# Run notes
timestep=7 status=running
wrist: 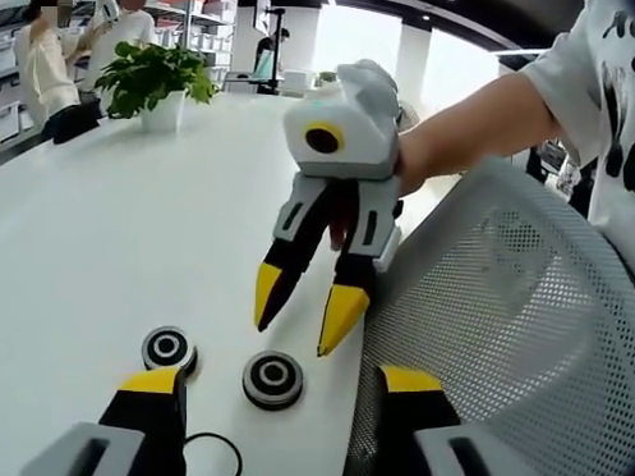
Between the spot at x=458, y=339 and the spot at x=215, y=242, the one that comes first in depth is the spot at x=458, y=339.
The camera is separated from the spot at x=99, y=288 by 20 centimetres.
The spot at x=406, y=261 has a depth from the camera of 27 centimetres.
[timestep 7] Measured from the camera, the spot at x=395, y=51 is 397 centimetres away.
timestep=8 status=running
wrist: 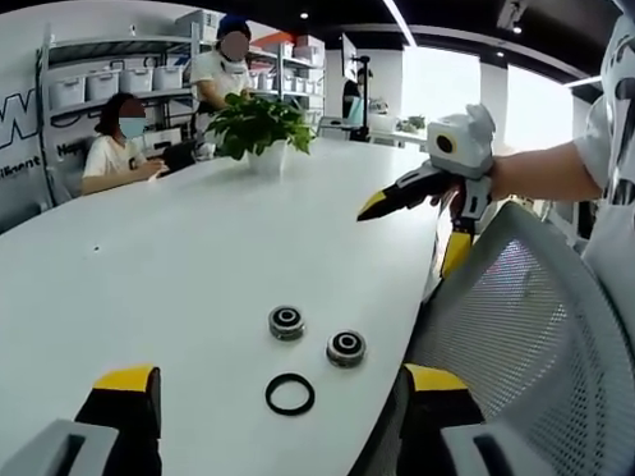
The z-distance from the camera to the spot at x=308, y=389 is 24 centimetres.
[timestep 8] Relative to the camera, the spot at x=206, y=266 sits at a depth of 42 centimetres.
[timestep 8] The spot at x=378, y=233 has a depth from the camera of 56 centimetres.
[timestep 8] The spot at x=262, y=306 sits 34 centimetres from the camera.
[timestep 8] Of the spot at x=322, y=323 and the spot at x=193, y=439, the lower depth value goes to the spot at x=193, y=439.
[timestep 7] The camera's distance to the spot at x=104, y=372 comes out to 14 centimetres.
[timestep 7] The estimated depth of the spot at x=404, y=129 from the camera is 75 centimetres.
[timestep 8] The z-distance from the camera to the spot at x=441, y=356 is 25 centimetres.
